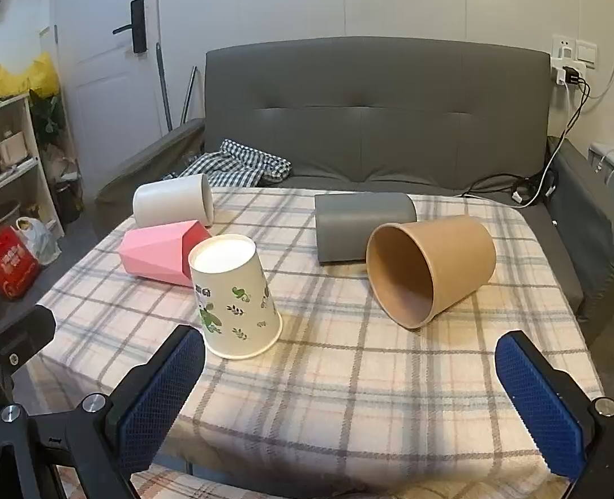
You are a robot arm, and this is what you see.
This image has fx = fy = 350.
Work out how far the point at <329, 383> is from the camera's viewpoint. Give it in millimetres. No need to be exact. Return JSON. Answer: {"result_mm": 241}
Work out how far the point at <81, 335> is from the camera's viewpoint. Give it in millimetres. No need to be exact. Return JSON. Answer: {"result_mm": 290}
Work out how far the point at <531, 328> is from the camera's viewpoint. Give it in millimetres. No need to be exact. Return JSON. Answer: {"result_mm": 253}
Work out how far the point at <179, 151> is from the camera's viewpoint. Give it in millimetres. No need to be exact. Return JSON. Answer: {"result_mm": 1118}
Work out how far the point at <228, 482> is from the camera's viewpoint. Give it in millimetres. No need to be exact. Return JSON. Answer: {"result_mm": 230}
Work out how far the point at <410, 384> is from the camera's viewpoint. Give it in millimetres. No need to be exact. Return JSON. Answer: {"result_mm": 230}
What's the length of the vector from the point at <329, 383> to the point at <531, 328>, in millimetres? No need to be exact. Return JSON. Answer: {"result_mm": 180}
